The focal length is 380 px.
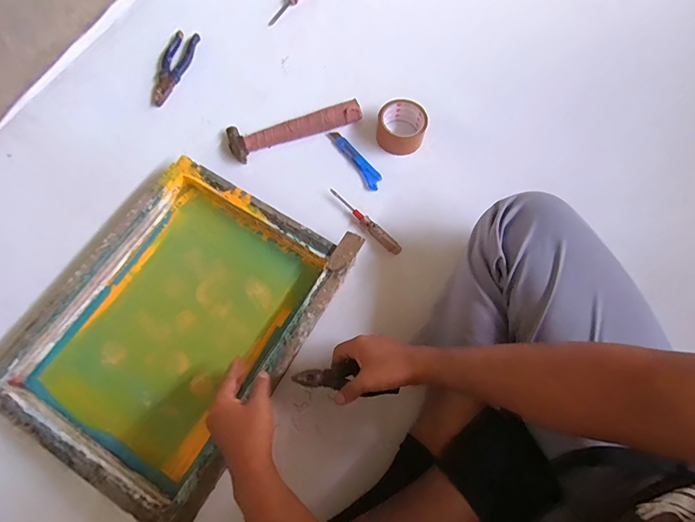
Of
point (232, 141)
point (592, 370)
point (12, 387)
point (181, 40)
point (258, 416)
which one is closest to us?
point (592, 370)

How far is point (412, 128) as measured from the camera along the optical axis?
0.752 meters

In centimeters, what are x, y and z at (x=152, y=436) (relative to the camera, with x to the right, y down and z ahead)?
(-28.0, 25.1, 54.8)

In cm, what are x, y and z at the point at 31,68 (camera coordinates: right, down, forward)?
(-69.1, -42.0, 83.4)

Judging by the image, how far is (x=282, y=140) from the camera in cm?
72.3

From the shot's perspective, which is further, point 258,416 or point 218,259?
point 218,259

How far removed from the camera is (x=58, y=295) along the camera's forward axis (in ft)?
1.902

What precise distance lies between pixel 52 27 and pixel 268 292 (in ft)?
2.717

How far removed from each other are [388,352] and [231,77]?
646 mm

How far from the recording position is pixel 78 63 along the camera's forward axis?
31.09 inches

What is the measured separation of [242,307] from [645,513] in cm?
54.5

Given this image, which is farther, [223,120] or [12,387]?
[223,120]

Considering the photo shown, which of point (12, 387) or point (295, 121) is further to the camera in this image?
point (295, 121)

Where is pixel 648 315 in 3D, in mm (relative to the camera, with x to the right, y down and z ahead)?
(365, 66, 462)

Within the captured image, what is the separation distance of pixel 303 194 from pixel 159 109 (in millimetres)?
342

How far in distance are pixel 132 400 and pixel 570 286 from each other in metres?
0.622

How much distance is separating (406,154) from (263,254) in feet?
1.064

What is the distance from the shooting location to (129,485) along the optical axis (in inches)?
19.85

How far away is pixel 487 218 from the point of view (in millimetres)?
541

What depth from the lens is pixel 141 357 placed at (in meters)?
0.588

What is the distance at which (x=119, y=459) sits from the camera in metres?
0.532

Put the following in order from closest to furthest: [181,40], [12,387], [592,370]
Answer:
[592,370] → [12,387] → [181,40]

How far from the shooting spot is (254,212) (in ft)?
2.102
